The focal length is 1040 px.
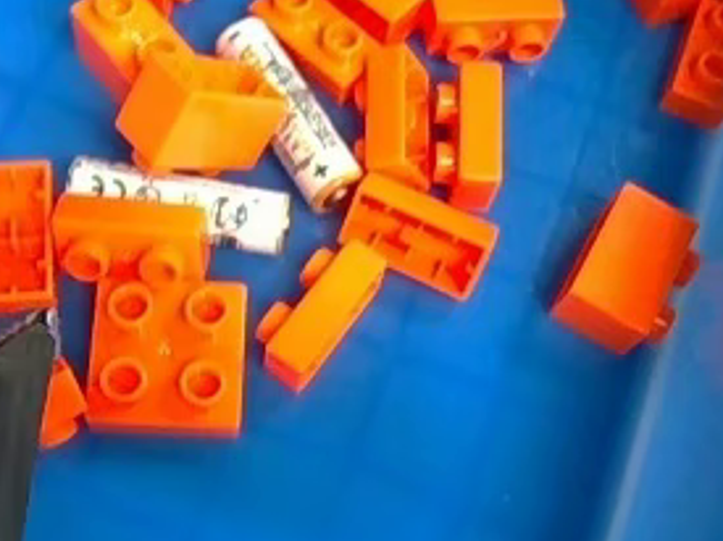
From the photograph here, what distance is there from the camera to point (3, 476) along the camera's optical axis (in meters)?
0.09

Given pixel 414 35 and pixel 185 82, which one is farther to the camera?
pixel 414 35

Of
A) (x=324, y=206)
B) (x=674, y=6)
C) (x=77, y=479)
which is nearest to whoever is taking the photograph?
(x=77, y=479)

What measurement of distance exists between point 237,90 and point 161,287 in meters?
0.05

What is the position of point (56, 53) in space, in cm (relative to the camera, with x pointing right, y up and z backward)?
(-6.9, 4.9, -23.2)

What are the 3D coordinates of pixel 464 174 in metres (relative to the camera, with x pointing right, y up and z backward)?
(0.021, 0.020, -0.218)

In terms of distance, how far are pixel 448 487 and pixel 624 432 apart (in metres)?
0.04

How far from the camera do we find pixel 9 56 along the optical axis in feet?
0.75

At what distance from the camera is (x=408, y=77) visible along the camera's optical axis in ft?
0.75

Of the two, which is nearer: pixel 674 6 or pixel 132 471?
pixel 132 471

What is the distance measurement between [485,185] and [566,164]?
2.8cm

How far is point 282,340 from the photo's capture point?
199 mm

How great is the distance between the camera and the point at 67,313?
20.7 centimetres

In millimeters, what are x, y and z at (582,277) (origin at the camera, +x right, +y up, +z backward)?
(44, -1, -212)

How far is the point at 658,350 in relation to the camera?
216 mm

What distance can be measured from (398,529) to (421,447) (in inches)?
0.67

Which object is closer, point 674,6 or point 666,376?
point 666,376

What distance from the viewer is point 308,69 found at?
0.767 feet

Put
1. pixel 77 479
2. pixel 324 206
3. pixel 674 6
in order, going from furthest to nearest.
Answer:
pixel 674 6
pixel 324 206
pixel 77 479

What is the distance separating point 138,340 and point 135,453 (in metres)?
0.02

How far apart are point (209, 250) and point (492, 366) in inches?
2.50

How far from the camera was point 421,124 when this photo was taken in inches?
8.96

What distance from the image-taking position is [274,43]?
228mm
